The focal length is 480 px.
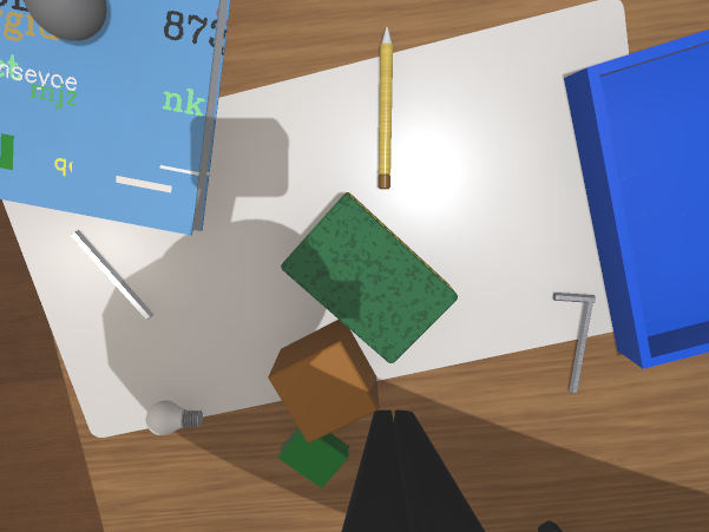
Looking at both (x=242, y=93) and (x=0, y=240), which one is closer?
(x=242, y=93)

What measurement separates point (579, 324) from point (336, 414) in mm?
182

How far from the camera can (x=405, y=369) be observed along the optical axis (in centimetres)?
34.5

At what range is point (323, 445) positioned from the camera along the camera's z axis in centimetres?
33.9

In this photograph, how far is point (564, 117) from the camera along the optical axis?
31.0cm

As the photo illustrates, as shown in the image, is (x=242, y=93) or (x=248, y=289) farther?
(x=248, y=289)

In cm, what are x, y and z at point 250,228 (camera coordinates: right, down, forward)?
(-7.1, -2.6, 32.6)

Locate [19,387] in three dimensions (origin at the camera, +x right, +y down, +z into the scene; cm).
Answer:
(-74.8, 27.1, 105.2)

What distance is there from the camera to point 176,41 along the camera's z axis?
0.930 ft

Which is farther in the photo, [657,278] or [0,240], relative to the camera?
[0,240]

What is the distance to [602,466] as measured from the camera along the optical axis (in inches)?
14.11

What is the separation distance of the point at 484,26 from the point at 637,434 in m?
0.307

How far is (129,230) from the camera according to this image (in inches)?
12.90

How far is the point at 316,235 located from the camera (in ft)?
0.972

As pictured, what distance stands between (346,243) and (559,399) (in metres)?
0.197

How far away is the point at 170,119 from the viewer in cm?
29.2

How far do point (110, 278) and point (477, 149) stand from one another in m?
0.264
